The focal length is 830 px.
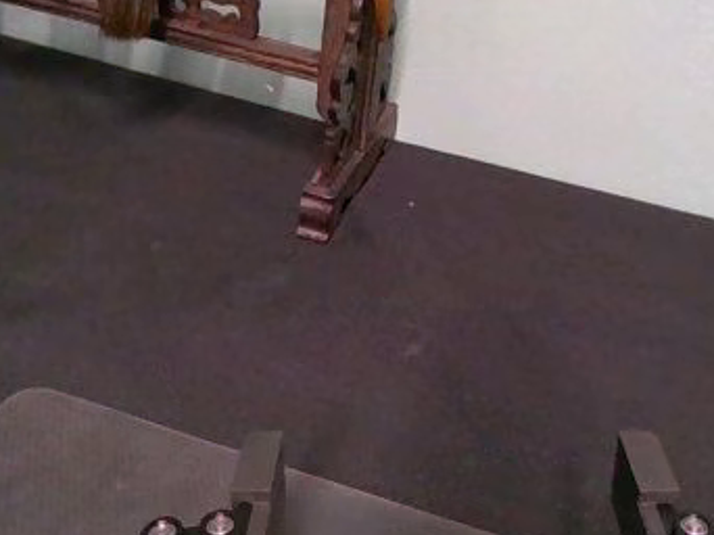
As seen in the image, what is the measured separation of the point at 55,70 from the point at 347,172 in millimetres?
191

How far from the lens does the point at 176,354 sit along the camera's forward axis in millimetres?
285

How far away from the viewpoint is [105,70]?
445 mm

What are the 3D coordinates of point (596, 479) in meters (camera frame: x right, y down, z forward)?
(0.074, 0.065, 0.255)

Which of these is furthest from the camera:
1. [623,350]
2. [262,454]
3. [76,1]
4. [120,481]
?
[76,1]

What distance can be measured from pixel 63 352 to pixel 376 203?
0.147 m

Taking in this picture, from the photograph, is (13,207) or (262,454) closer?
(262,454)

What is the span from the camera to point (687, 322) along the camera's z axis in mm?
316

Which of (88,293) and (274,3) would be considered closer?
(88,293)

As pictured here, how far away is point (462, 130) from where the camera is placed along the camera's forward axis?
39.9 centimetres

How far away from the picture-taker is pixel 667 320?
316mm

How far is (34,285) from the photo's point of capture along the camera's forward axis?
30.7cm

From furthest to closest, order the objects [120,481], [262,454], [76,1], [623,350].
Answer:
1. [76,1]
2. [623,350]
3. [120,481]
4. [262,454]

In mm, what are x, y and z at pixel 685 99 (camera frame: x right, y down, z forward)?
(146, -74, 351)

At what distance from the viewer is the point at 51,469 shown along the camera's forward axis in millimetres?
243

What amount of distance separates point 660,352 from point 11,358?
226 mm

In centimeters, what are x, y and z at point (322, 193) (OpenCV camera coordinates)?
(-1.4, -3.1, 33.6)

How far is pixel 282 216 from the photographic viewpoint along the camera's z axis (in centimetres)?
35.4

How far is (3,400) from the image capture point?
263 millimetres

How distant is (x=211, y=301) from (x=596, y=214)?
18.0cm

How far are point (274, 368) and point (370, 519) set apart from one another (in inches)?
2.60

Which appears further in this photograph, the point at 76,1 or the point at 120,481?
the point at 76,1

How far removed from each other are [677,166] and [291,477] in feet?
0.762
